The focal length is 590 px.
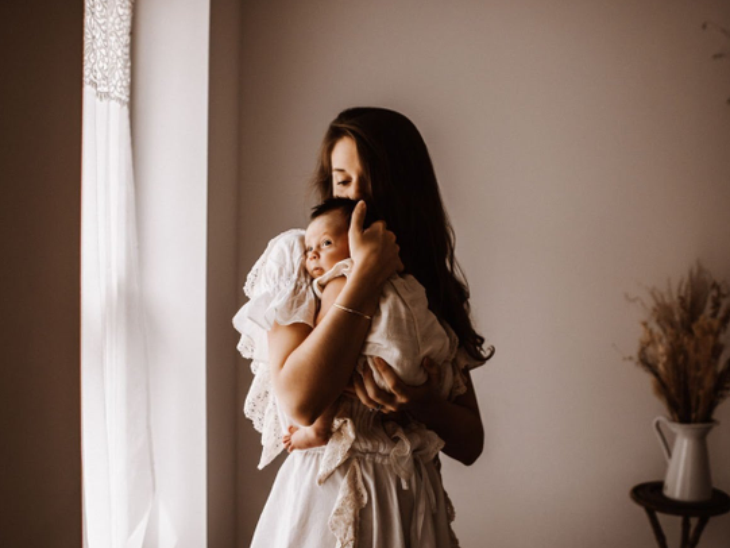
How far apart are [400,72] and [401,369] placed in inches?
55.5

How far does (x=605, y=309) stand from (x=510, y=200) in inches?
20.8

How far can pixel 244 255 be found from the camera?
81.6 inches

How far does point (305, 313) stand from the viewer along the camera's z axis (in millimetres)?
1024

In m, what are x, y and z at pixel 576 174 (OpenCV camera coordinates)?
(0.76, -0.35, 2.10)

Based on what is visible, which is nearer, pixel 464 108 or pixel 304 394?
pixel 304 394

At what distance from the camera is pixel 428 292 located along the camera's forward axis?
3.83ft

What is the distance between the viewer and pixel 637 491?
6.45 ft

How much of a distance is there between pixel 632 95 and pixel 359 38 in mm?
985

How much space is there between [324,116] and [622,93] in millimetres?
1060

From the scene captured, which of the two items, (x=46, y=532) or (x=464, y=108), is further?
(x=464, y=108)

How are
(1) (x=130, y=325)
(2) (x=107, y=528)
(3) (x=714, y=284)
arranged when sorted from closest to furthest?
1. (2) (x=107, y=528)
2. (1) (x=130, y=325)
3. (3) (x=714, y=284)

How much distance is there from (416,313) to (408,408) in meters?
0.17

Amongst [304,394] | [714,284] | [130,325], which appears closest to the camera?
[304,394]

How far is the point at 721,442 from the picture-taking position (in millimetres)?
2110

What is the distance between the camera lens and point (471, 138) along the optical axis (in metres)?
2.10

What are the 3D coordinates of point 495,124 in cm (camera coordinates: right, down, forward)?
(47, -53, 210)

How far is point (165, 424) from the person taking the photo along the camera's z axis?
1666mm

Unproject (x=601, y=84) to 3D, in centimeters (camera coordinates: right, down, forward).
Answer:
(84, -67, 209)

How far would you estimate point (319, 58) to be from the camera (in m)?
2.08

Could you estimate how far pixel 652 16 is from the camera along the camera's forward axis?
2083mm

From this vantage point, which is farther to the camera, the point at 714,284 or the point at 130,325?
the point at 714,284

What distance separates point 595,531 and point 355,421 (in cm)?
153
